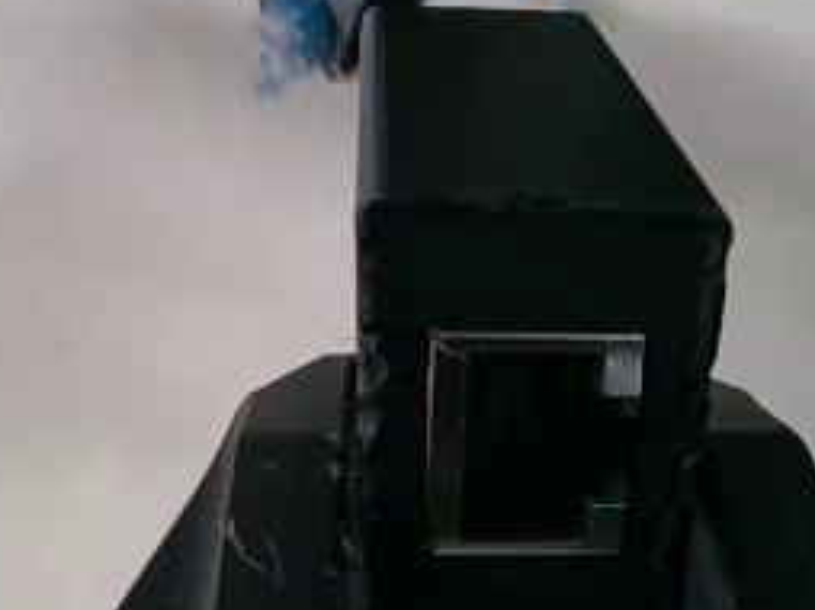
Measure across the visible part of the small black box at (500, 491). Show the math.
True size: about 1.9 cm
Opposite edges: (358, 490), (688, 493)
Apparent size = sqrt((688 - 358)^2 + (493 - 490)^2) = 330 px
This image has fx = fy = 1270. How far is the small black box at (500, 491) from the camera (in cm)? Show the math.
Distance from the camera = focal length * true size / apparent size = 1270 * 1.9 / 330 = 7.3 cm
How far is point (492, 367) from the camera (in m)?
0.073
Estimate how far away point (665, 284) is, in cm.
7.0
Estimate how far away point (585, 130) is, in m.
0.080
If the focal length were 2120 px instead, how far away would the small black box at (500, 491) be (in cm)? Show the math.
Distance from the camera = focal length * true size / apparent size = 2120 * 1.9 / 330 = 12.2 cm
